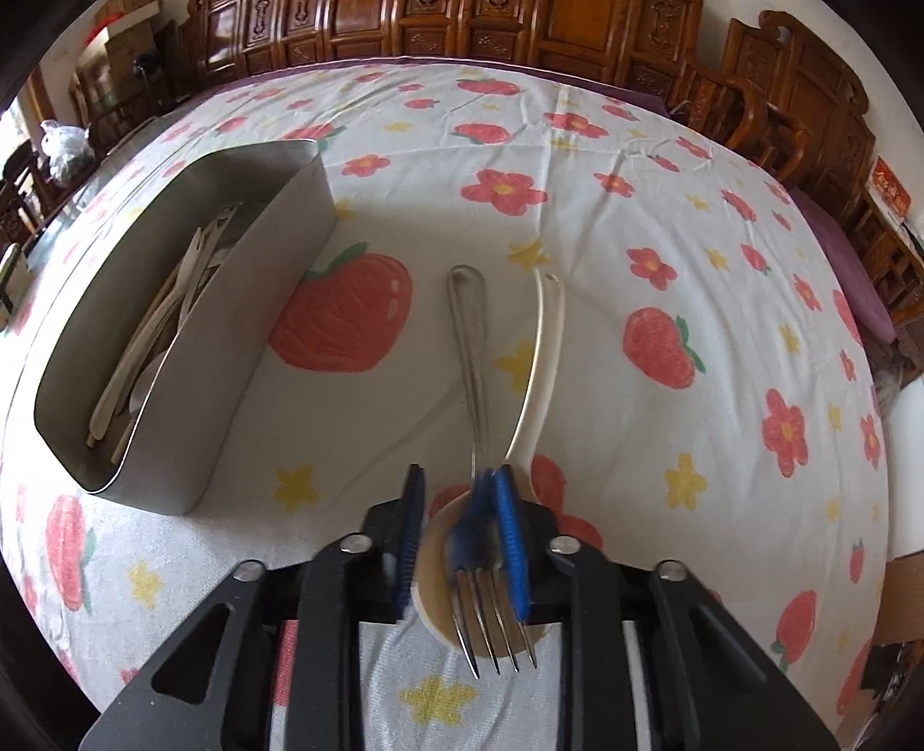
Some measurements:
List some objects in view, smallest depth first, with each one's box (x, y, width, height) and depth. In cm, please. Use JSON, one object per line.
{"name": "beige ladle", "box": [412, 268, 153, 389], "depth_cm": 10.0}
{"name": "silver metal fork", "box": [445, 266, 74, 412], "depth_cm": 10.6}
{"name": "metal spoon", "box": [447, 265, 42, 216], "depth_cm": 17.6}

